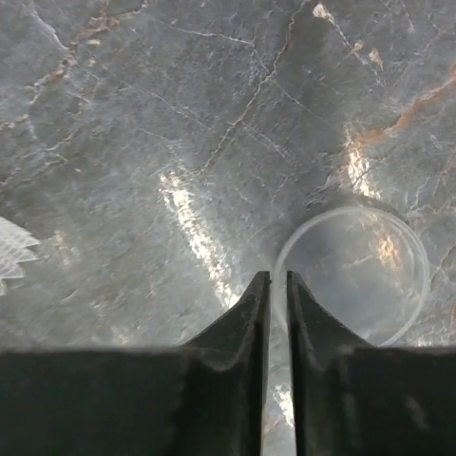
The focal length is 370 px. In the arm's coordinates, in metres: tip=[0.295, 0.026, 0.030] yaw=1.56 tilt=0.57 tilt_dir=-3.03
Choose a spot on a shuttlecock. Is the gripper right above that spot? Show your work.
Shuttlecock: pixel (5, 241)
Going straight down, the gripper lands at: (281, 264)
Offset right in the picture ≈ -0.127 m
Offset up in the picture ≈ 0.008 m
Picture right, in the arm's axes = (cos(yaw), sin(yaw)) = (cos(1.56), sin(1.56)) = (0.011, 1.000)
Picture up, in the arm's axes = (-sin(yaw), cos(yaw)) = (-1.000, 0.011)
Move = offset right * picture right + offset up * picture up = -0.127 * (0.011, 1.000) + 0.008 * (-1.000, 0.011) = (-0.009, -0.127) m
New position = tip + move = (0.295, 0.026) + (-0.009, -0.127) = (0.286, -0.101) m
Distance to move = sqrt((-0.009)^2 + (-0.127)^2) = 0.127 m
Lined up (within 0.02 m)? 0.127 >= 0.02, so no
